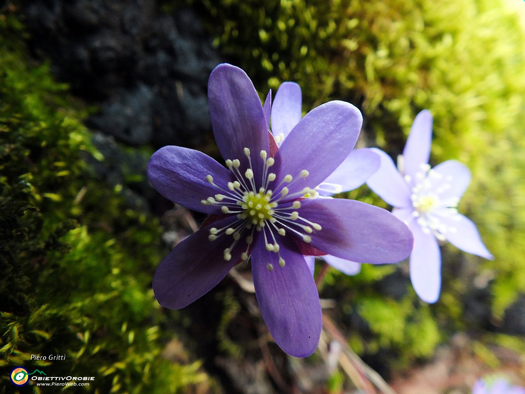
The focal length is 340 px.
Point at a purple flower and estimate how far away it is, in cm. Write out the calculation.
Pixel: (269, 209)
Edge pixels: (216, 68), (315, 348)
Span in pixels = √((315 − 216)² + (348 − 68)²) = 297 px
Physical span ≈ 2.8 cm
Depth = focal length × physical span / span in pixels = 340 × 2.8 / 297 = 3.2 cm
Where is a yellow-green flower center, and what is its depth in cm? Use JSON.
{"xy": [258, 206], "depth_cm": 3.4}
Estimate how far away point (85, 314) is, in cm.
3.9
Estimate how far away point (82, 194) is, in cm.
4.6
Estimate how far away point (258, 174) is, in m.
0.034
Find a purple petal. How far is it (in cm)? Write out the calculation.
Pixel: (287, 299)
Edge pixels: (260, 236), (307, 355)
Span in pixels = √((307 − 260)² + (355 − 236)²) = 128 px
Physical span ≈ 1.2 cm
Depth = focal length × physical span / span in pixels = 340 × 1.2 / 128 = 3.2 cm
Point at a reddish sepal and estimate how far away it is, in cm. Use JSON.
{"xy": [308, 248], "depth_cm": 3.4}
